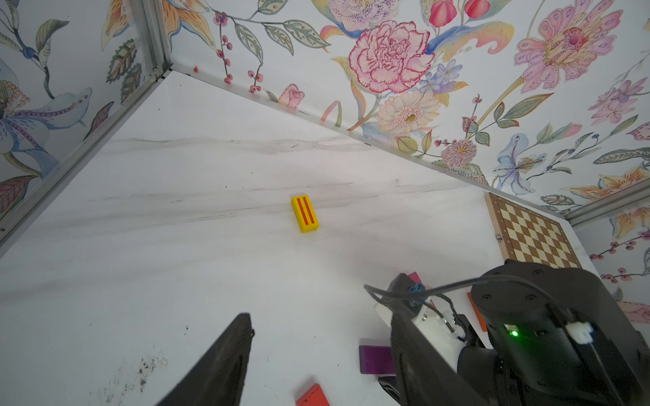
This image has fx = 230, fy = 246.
How far away from the viewer does the spot at pixel (x=457, y=211) sit?
[A] 52 centimetres
[B] 92 centimetres
Answer: [A]
For this image, is the spot at pixel (x=507, y=295) less than 9 centimetres away from the camera?
[A] Yes
[B] No
Answer: [B]
Give the depth of the spot at pixel (x=499, y=237) relative to the camera.
[A] 23 centimetres
[B] 52 centimetres
[C] 34 centimetres
Answer: [B]
What's the distance from my viewpoint to the spot at pixel (x=378, y=43)?
[A] 43 centimetres
[B] 11 centimetres
[C] 22 centimetres
Answer: [A]
From the camera, how far is the spot at pixel (x=372, y=281)?
[A] 17 centimetres
[B] 36 centimetres
Answer: [B]
